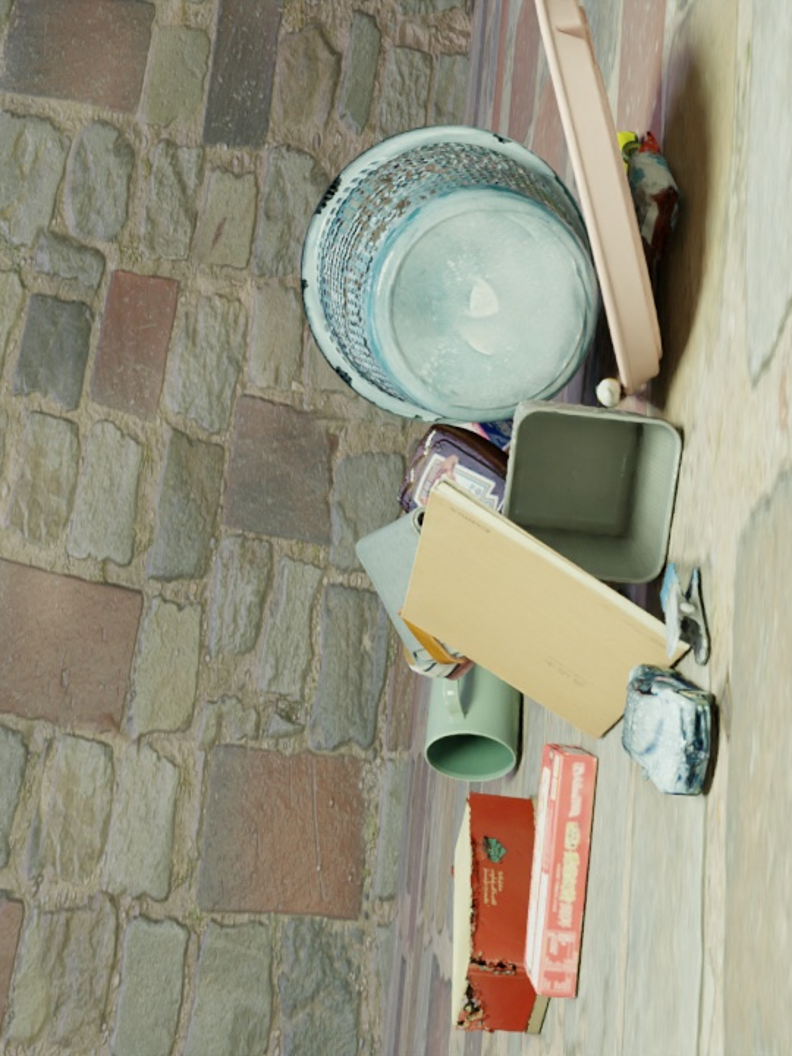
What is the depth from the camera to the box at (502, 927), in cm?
100.1
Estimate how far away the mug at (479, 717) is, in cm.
120.5
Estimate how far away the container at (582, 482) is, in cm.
77.1
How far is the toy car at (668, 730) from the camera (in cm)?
64.1
